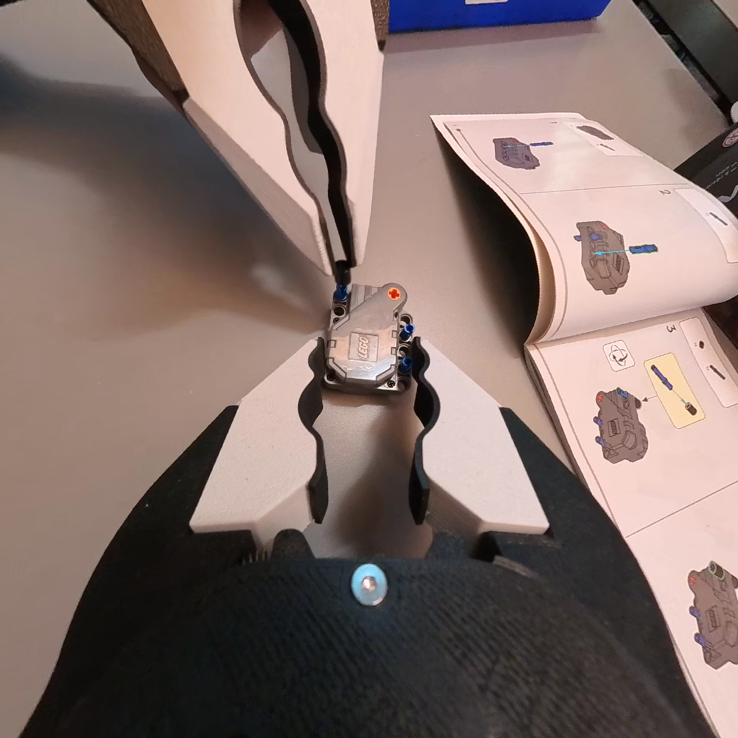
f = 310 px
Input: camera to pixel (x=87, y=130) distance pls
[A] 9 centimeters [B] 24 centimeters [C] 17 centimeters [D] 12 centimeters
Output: C
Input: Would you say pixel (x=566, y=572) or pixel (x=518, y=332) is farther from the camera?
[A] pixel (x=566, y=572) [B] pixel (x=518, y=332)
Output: B
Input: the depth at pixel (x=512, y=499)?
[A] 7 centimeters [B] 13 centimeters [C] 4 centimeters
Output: A
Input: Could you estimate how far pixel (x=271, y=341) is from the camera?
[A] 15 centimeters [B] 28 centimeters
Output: A
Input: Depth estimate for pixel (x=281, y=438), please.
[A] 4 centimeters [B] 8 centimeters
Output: B
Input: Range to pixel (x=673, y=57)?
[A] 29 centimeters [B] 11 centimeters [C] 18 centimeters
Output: A
